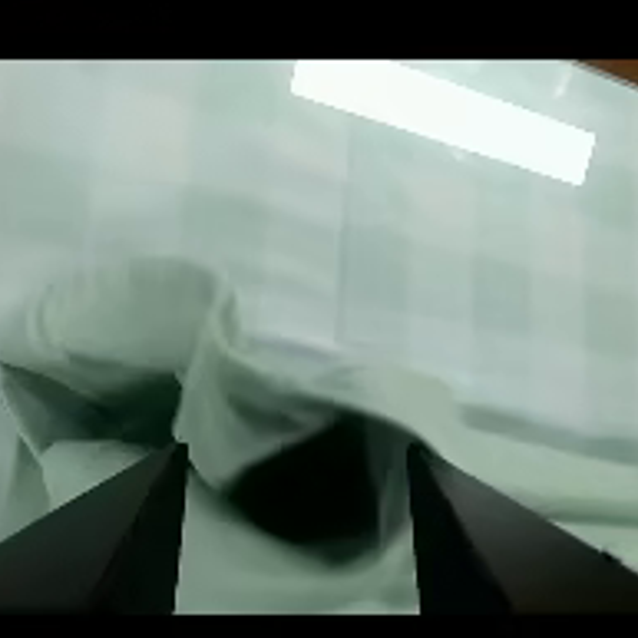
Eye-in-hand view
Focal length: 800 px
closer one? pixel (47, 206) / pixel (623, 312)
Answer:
pixel (47, 206)
